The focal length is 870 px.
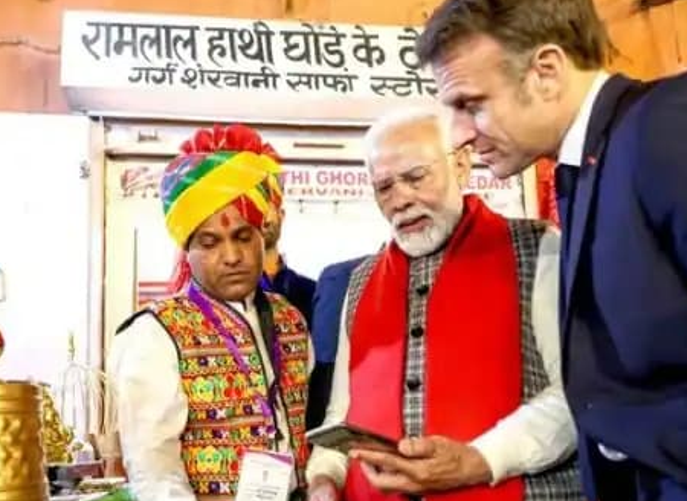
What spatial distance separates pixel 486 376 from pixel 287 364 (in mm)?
432

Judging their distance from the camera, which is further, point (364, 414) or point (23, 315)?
point (23, 315)

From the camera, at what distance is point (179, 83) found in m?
3.41

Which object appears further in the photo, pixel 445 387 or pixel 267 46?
pixel 267 46

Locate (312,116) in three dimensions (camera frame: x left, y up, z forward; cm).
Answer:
(13, 55, 365)

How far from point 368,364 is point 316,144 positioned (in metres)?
2.27

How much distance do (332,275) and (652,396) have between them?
3.29 feet

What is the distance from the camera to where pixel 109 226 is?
3540mm

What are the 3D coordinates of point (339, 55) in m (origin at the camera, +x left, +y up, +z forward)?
(0.01, 0.78, 3.56)

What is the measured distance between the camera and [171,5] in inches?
152

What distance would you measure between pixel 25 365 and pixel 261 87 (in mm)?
1361

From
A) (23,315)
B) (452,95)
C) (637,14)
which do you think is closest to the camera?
(452,95)

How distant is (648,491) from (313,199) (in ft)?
9.19

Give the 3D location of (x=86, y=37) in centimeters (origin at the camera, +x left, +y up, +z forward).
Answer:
(96, 80, 339)

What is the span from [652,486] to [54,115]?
9.75 ft

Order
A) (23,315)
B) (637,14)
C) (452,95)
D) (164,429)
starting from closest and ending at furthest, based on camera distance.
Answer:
(452,95)
(164,429)
(23,315)
(637,14)

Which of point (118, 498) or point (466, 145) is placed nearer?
point (466, 145)

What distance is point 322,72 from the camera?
3.53 meters

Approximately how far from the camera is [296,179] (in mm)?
3695

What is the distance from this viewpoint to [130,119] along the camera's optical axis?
359cm

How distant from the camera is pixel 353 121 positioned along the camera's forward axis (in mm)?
3684

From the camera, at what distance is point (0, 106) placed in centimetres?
363

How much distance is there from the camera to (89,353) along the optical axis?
126 inches
